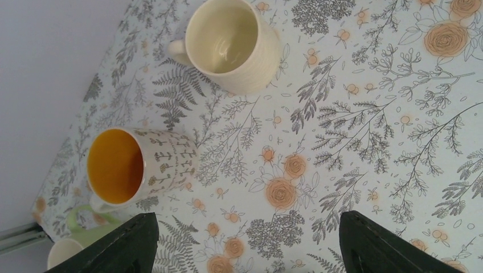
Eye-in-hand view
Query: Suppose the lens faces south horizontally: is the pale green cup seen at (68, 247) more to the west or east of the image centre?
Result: East.
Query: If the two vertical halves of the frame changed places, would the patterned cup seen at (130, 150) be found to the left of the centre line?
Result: No.
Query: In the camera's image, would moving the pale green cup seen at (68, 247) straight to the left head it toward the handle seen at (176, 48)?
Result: No.
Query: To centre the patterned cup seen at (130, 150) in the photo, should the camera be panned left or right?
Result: Left.
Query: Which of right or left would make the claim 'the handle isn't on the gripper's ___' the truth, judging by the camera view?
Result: Right.
